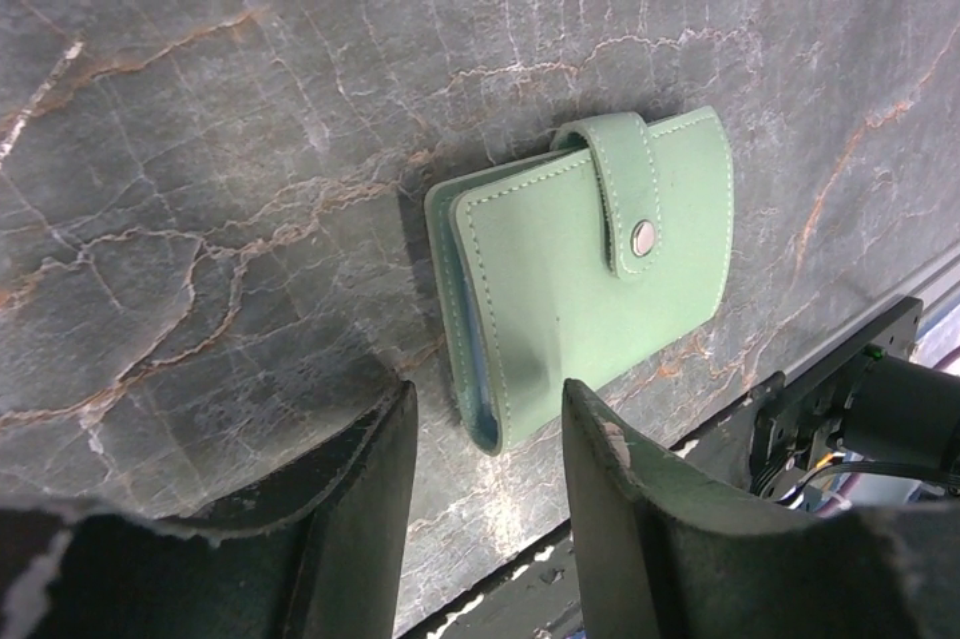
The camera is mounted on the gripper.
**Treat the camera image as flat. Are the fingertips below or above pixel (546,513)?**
In the camera image, the fingertips are above pixel (546,513).

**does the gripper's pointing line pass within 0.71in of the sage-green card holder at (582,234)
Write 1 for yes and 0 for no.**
0

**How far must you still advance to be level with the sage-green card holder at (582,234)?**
3.0cm in the pointing direction.

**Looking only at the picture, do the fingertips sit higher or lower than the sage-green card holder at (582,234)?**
In the picture, the fingertips appear lower than the sage-green card holder at (582,234).

